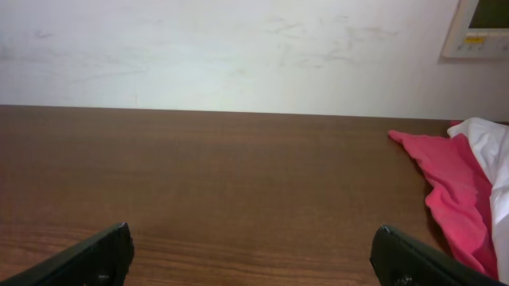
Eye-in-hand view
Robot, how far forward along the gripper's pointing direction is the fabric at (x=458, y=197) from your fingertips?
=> That'd be 8.4 inches.
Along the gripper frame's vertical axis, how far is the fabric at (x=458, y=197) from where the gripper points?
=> Shift 5.6 inches down.
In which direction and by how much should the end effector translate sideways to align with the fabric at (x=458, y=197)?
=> Looks like 11.0 inches right.
